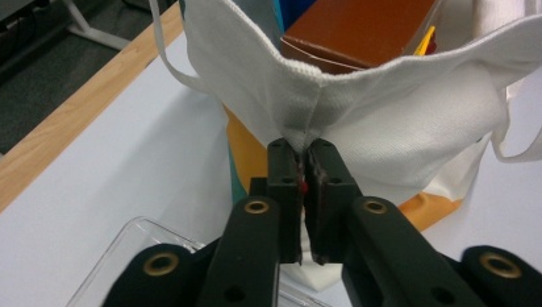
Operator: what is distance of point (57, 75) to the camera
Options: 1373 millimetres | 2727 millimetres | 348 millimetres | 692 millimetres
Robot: 1373 millimetres
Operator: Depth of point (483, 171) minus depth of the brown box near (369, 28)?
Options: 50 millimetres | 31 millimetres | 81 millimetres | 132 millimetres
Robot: 132 millimetres
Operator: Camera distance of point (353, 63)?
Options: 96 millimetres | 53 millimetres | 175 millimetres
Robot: 96 millimetres
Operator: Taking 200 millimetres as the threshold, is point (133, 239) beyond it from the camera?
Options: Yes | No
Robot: Yes
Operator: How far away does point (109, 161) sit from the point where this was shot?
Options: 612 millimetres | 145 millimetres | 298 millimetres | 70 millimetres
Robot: 298 millimetres
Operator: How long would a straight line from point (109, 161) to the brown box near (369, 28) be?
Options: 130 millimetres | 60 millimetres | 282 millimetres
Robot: 282 millimetres
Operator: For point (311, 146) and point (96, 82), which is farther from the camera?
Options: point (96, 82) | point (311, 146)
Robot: point (96, 82)
